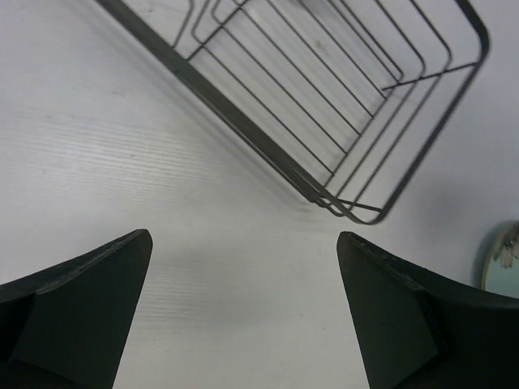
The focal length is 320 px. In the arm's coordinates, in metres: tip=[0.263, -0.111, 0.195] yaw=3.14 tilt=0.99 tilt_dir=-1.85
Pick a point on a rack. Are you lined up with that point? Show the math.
Rack: pixel (332, 87)
Going straight down, the gripper lands at: (180, 225)
Error right in the picture ≈ 0.170 m
Error up in the picture ≈ 0.162 m
Picture right, in the arm's axes = (cos(yaw), sin(yaw)) = (cos(3.14), sin(3.14)) = (-1.000, 0.002)
Picture up, in the arm's axes = (-sin(yaw), cos(yaw)) = (-0.002, -1.000)
Move = error right × picture right + error up × picture up = 0.170 × (-1.000, 0.002) + 0.162 × (-0.002, -1.000) = (-0.170, -0.162) m
Target = tip + move = (0.263, -0.111) + (-0.170, -0.162) = (0.093, -0.273) m
Distance to move = √((-0.170)² + (-0.162)²) = 0.235 m
Lined up (within 0.02 m)? 0.235 ≥ 0.02, so no
